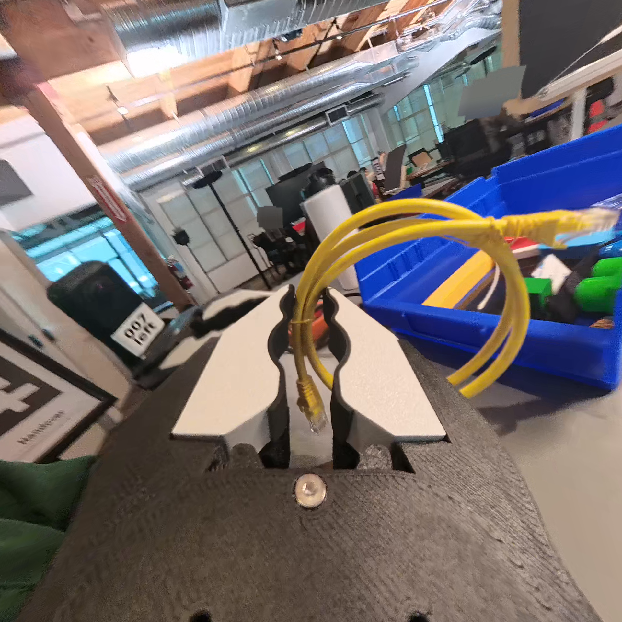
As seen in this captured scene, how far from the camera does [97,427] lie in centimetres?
261.3

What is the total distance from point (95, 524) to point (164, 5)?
10.268 feet

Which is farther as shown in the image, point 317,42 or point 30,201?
point 317,42

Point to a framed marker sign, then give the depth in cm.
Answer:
(30,404), 50.7 cm

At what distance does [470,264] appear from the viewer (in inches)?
12.98

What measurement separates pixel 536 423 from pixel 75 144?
11.556 ft

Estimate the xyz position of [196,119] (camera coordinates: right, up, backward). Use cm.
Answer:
(-178.1, 298.6, -405.9)

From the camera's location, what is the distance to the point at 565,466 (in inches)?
5.43

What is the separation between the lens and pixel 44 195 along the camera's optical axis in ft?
10.890

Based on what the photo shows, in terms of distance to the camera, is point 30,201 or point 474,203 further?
point 30,201

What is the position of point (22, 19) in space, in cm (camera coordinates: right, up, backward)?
(-230.3, 232.4, -208.1)

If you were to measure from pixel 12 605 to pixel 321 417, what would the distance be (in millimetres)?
241

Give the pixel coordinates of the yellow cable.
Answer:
(404, 215)

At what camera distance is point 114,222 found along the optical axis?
2.579m

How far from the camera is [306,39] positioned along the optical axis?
396.5 cm

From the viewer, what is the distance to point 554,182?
327 mm

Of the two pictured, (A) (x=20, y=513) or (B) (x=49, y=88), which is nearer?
(A) (x=20, y=513)

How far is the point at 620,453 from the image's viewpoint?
133mm

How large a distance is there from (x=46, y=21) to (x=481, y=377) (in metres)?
3.857
